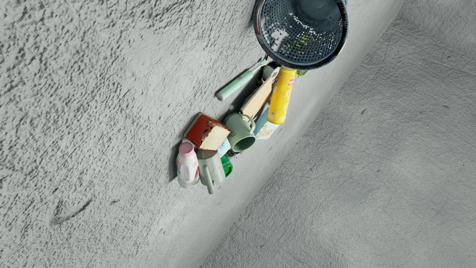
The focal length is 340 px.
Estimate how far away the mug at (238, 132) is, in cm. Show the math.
Edge pixels: (237, 112), (237, 152)
Physical span across the view ~ 12.7 cm
Span in the image = 152 - 112 = 40 px
Distance from the camera = focal length * physical span / span in the image = 340 * 12.7 / 40 = 108.0 cm
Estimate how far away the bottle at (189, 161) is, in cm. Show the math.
Edge pixels: (185, 139), (189, 188)
Physical span across the view ~ 14.5 cm
Span in the image = sqrt((189 - 185)**2 + (188 - 139)**2) = 49 px
Distance from the camera = focal length * physical span / span in the image = 340 * 14.5 / 49 = 100.6 cm
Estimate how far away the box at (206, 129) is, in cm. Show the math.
Edge pixels: (191, 121), (221, 144)
Physical span across the view ~ 10.8 cm
Span in the image = sqrt((221 - 191)**2 + (144 - 121)**2) = 38 px
Distance from the camera = focal length * physical span / span in the image = 340 * 10.8 / 38 = 96.6 cm
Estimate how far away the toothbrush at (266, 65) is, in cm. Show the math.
Edge pixels: (257, 36), (257, 84)
Physical span across the view ~ 15.3 cm
Span in the image = 84 - 36 = 48 px
Distance from the camera = focal length * physical span / span in the image = 340 * 15.3 / 48 = 108.4 cm
